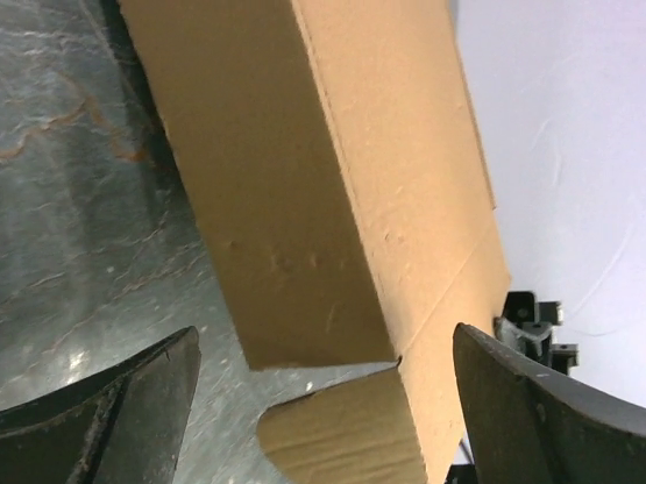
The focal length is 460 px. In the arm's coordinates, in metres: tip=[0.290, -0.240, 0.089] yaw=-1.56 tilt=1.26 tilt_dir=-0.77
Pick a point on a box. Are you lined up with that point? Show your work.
Box: at (319, 122)
Where the gripper would land if it went straight down: (323, 339)
Offset right in the image: about -0.007 m
Offset up in the image: about 0.067 m
Image right, in the arm's axes = (cos(yaw), sin(yaw)) = (cos(-1.56), sin(-1.56)) = (0.011, -1.000)
Image up, in the arm's axes = (-sin(yaw), cos(yaw)) = (1.000, 0.011)
Move = offset right * image right + offset up * image up = -0.007 * (0.011, -1.000) + 0.067 * (1.000, 0.011) = (0.067, 0.008) m
Target = tip + move = (0.290, -0.240) + (0.067, 0.008) = (0.357, -0.232) m
Distance to move = sqrt(0.067^2 + 0.008^2) = 0.067 m
Lined up (within 0.02 m)? 0.067 >= 0.02, so no
